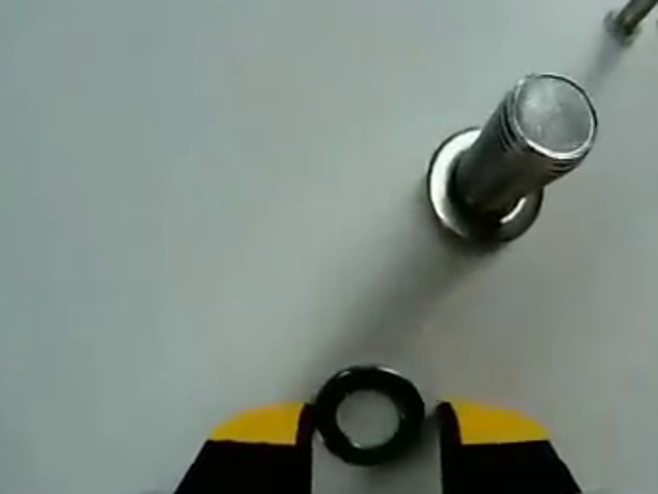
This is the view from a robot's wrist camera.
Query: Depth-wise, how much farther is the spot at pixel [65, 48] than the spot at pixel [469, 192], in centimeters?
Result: 5
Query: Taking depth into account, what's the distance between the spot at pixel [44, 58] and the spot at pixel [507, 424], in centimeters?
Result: 26
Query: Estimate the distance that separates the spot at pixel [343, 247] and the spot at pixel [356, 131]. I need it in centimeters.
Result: 4
